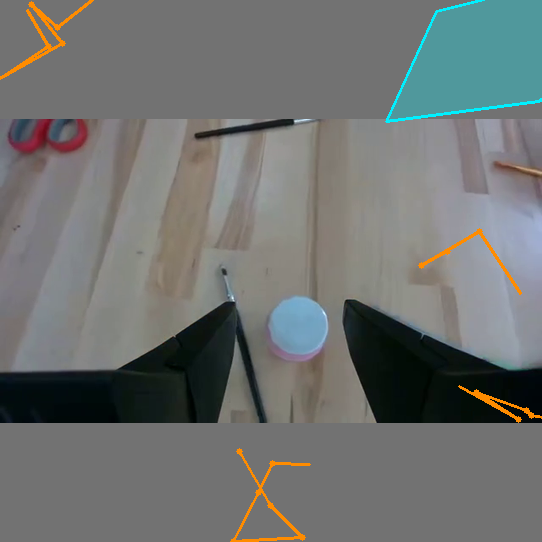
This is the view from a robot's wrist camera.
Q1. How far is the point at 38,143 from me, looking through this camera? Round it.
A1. around 28 centimeters

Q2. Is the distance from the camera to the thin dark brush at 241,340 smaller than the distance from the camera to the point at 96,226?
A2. yep

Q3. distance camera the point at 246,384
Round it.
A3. around 21 centimeters

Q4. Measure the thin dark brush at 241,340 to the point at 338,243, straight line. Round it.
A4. around 12 centimeters

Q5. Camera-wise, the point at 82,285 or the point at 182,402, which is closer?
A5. the point at 182,402

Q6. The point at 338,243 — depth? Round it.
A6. around 25 centimeters

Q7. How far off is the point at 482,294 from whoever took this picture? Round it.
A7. around 23 centimeters

